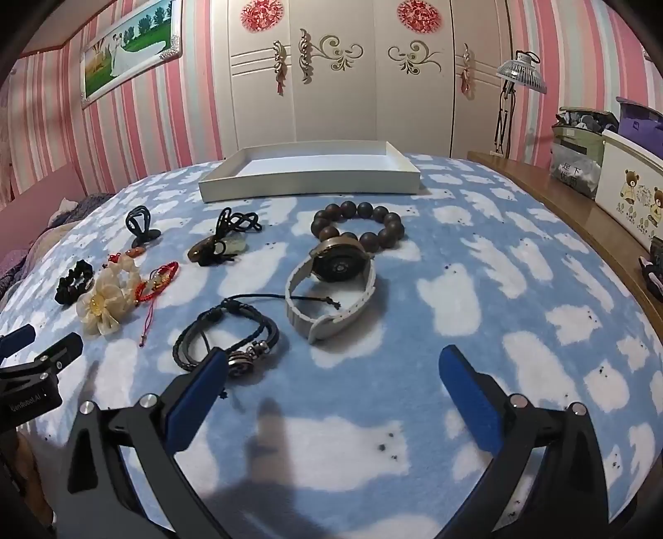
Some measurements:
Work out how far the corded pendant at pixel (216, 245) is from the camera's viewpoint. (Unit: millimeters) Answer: 226 millimeters.
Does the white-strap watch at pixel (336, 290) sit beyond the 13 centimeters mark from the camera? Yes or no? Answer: Yes.
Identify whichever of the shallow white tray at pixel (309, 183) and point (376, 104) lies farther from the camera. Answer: Point (376, 104).
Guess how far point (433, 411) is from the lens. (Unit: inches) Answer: 4.6 inches.
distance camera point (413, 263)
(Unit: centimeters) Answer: 22.0 centimeters.
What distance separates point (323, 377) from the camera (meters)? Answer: 0.138 meters.
